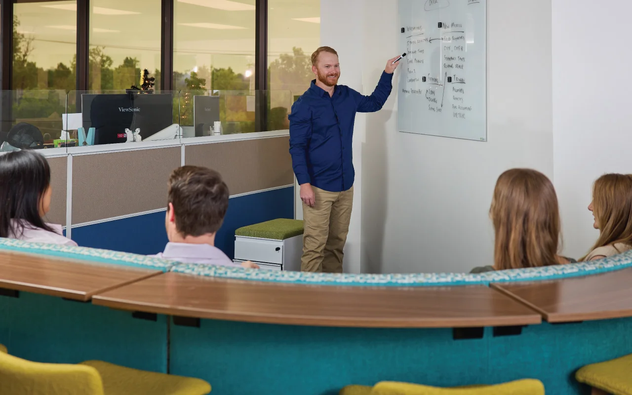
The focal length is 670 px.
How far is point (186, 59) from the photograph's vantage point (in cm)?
692

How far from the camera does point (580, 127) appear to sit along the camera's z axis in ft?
10.0

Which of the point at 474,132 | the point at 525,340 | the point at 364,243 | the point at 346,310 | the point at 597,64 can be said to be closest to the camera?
the point at 346,310

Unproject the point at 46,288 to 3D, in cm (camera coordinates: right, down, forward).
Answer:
(-64, 22, 159)

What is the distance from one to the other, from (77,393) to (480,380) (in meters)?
0.97

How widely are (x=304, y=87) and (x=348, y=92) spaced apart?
231 centimetres

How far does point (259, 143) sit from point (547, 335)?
378cm

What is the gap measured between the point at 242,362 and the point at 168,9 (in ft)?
19.1

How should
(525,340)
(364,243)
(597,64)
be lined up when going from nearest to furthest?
(525,340)
(597,64)
(364,243)

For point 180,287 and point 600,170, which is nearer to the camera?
point 180,287

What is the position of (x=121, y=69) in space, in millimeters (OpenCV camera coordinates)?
(-2104, -1382, 7234)

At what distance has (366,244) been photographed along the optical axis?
472 centimetres

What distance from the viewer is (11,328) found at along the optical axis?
2.04m

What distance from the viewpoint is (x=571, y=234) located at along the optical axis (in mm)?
3189

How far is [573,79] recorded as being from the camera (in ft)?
9.97

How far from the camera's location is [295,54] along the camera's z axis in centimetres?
653

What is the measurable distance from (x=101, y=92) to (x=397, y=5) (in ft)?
6.46

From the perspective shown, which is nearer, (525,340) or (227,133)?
(525,340)

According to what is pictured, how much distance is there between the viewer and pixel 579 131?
3.06 meters

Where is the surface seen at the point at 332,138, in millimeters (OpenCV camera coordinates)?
(102, -361, 4125)

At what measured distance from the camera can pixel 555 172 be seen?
3.11 metres

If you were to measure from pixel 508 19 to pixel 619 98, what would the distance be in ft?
2.20

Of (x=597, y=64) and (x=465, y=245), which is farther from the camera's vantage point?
(x=465, y=245)
